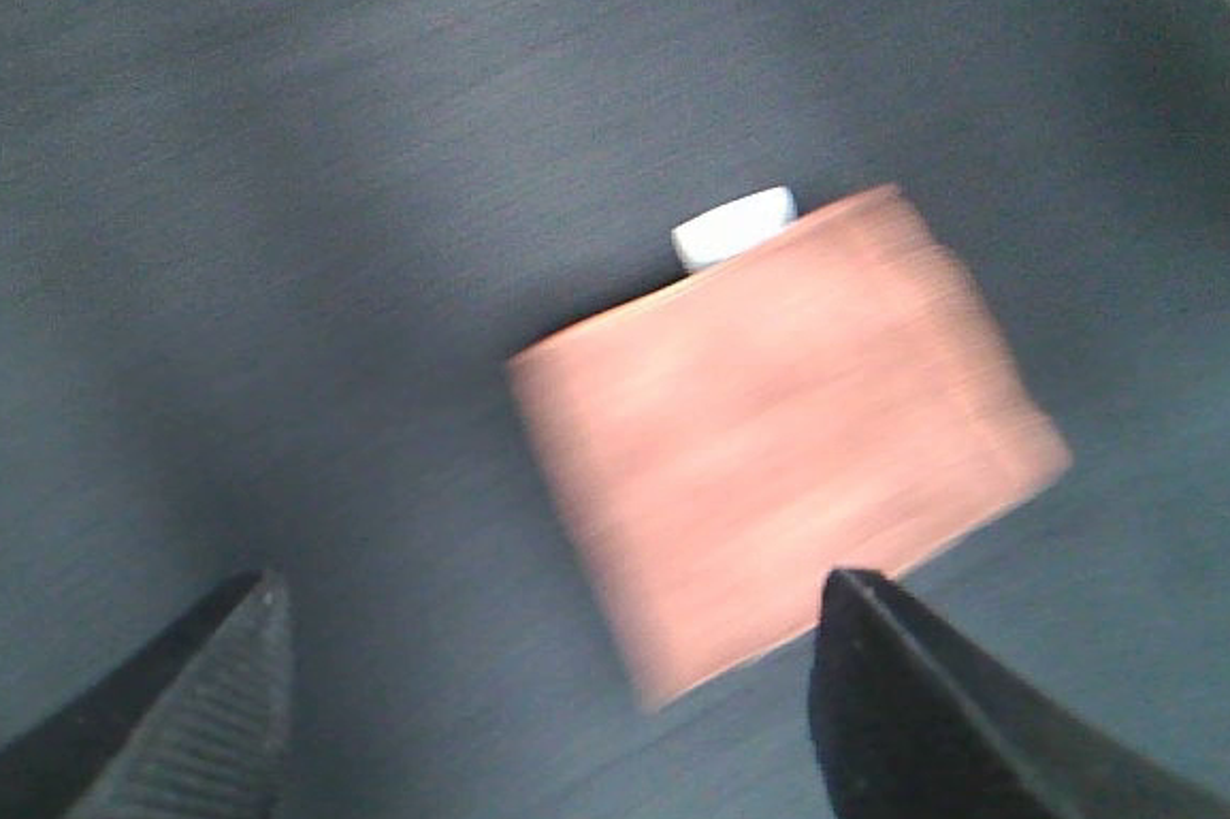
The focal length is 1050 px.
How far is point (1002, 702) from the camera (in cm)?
8.8
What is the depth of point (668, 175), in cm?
41.9
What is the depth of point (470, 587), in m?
0.381
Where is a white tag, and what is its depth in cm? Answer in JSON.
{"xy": [742, 222], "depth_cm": 42.1}
